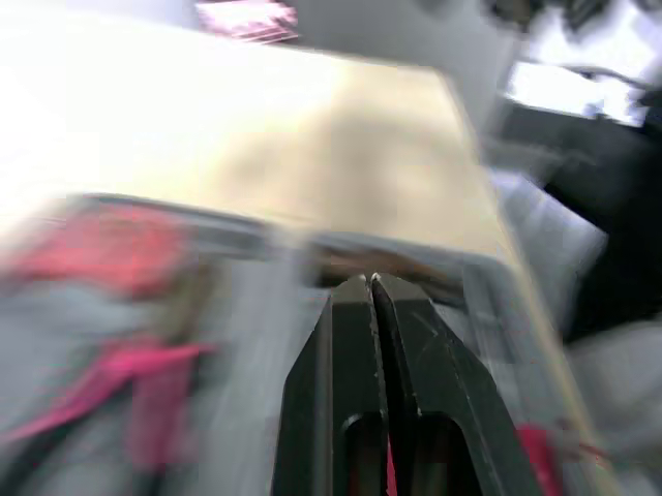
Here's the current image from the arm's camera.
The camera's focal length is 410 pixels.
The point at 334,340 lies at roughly 6.7 cm from the camera.
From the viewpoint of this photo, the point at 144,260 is 18.7 cm away.
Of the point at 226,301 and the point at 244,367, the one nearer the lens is the point at 244,367.
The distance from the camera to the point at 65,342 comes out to 15.1 cm.
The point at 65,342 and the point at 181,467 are 6.9 cm apart.
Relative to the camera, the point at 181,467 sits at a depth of 12.3 cm.
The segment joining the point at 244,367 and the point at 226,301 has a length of 3.7 cm.
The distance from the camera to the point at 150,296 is 17.1 cm.
